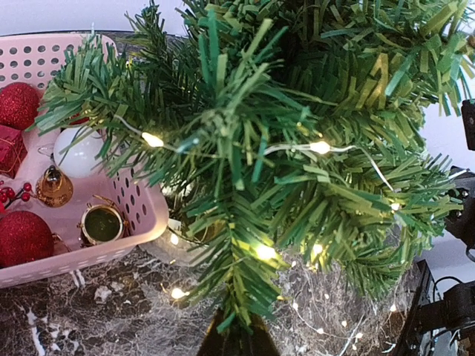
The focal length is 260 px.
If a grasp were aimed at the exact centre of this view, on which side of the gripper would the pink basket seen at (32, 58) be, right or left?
left
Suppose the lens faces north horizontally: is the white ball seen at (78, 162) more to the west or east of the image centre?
west
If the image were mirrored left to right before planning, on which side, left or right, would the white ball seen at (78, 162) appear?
right
